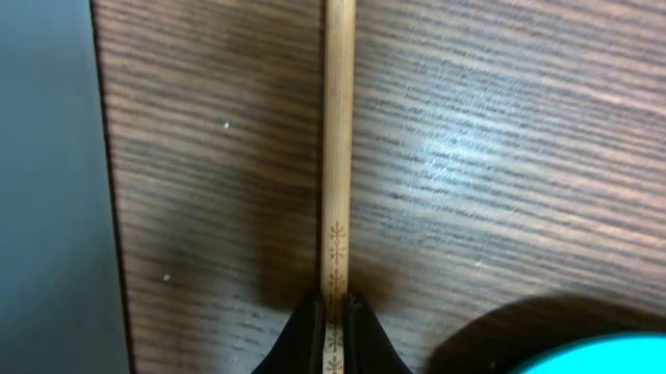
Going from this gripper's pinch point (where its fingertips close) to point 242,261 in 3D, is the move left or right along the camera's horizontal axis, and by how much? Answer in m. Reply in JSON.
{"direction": "left", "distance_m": 0.025}

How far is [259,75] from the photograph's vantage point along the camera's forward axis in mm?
87

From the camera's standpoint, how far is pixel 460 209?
0.306ft

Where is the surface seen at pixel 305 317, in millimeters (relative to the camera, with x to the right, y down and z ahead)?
(-7, 29, 75)

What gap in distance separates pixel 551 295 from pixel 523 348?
1.8 cm

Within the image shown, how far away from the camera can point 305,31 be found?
0.085 m

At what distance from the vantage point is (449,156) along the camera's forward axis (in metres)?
0.091

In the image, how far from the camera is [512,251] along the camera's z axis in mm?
95

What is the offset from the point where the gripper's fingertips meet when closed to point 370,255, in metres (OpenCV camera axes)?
(0.011, -0.015, 0.001)

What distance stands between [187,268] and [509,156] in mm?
94

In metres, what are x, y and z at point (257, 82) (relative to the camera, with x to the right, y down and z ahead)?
(-0.020, -0.027, 0.087)

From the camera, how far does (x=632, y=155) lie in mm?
90

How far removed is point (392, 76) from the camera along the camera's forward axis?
0.089 metres

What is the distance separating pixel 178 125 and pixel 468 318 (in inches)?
3.85

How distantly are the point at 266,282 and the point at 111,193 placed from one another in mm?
49

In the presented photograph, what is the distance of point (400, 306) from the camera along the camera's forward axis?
98 millimetres

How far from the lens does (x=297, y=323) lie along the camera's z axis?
7.2 centimetres

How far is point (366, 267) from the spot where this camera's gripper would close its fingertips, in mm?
15

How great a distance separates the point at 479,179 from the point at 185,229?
0.082 m

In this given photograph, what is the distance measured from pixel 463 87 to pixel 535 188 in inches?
1.34

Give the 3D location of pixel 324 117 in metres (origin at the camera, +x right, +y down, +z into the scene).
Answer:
(-0.003, -0.018, 0.087)
